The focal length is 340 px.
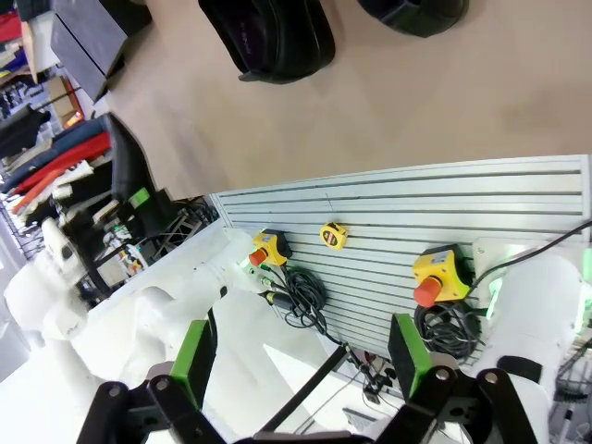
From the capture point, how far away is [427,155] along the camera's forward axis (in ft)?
1.074

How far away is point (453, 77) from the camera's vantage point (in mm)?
259

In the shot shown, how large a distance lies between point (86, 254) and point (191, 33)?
1.361 feet

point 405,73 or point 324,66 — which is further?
point 324,66

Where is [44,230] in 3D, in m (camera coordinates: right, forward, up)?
(-0.434, 0.465, -0.003)

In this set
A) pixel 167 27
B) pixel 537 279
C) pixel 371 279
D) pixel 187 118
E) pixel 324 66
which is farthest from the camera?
pixel 371 279

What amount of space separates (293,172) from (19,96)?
308.76 inches

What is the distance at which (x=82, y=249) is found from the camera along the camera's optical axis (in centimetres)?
50.4

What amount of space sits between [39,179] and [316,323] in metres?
1.532

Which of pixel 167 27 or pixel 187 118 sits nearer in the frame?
pixel 167 27

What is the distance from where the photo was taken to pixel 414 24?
7.29 inches

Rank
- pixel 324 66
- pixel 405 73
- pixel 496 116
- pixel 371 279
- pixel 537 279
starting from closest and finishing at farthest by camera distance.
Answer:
1. pixel 496 116
2. pixel 405 73
3. pixel 324 66
4. pixel 537 279
5. pixel 371 279

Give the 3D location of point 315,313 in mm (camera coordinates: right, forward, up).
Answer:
(56, 948, -242)

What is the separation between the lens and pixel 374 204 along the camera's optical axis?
0.609 metres

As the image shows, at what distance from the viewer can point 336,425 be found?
1222 mm

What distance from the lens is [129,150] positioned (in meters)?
0.598

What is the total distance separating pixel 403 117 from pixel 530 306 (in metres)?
0.292

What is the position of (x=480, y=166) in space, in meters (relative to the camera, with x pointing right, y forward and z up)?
(0.259, 0.419, 0.088)

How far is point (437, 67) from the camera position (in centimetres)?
26.3

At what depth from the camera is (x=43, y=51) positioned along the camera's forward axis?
2297mm

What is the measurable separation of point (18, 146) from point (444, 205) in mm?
1997

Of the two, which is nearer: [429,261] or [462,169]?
[462,169]

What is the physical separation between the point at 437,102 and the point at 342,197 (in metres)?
0.380
